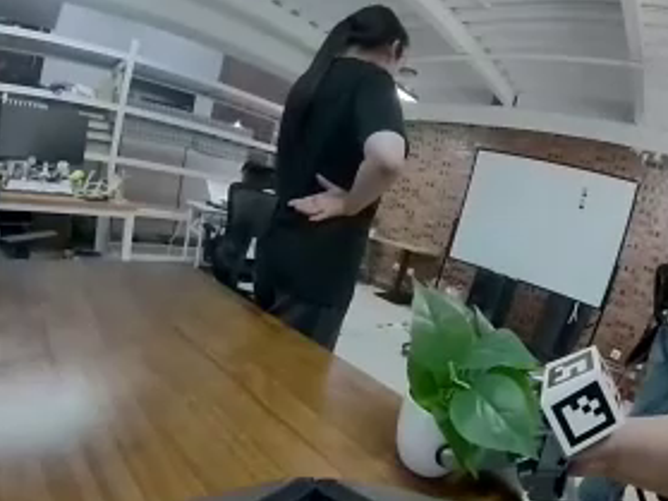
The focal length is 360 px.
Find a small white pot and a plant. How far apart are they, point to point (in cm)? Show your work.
Small white pot: at (424, 451), depth ~ 38.1 cm
Plant: at (451, 353), depth ~ 34.0 cm
Gap across the image ~ 11.8 cm
Depth gap = 38.1 - 34.0 = 4.1 cm
Total distance = sqrt(gap across the image**2 + depth gap**2) = sqrt(11.8**2 + 4.1**2) = 12.5 cm
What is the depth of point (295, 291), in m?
1.07
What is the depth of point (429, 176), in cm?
451.5
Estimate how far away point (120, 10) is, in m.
2.75
